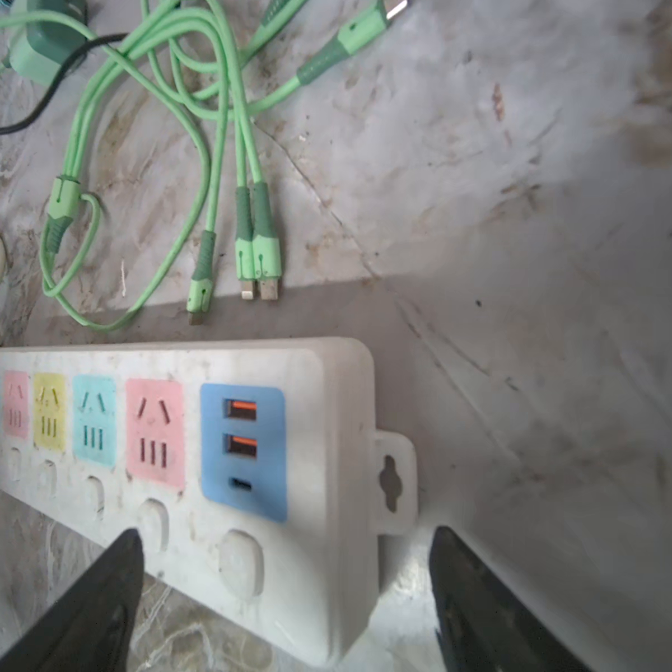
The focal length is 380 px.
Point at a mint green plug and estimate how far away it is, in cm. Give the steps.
Location: (200, 295)
Edges: (194, 324), (212, 232)
Span in pixels = √((212 − 194)² + (324 − 232)²) = 94 px
Actual span ≈ 3.7 cm
Depth = focal length × actual span ÷ span in pixels = 380 × 3.7 ÷ 94 = 15.0 cm
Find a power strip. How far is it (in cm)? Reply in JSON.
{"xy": [222, 446], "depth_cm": 10.3}
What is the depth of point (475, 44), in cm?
10.2
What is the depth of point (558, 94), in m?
0.091
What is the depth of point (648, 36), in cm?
8.2
